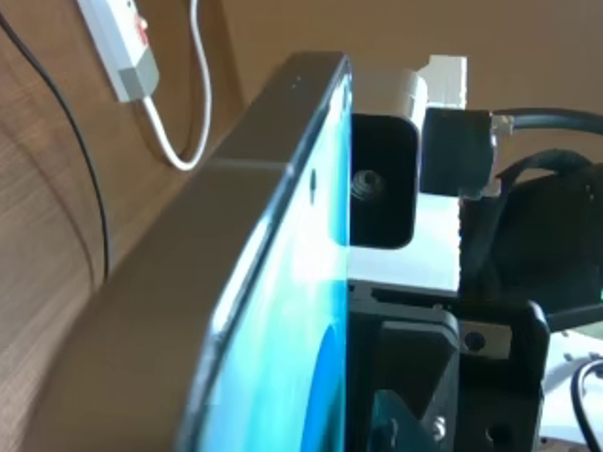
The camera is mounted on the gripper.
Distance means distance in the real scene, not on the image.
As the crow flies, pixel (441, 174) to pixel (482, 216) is 9.8 cm.
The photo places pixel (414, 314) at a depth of 15.3 cm.
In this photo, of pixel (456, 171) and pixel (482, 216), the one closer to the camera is pixel (456, 171).
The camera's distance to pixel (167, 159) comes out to 58.4 cm.
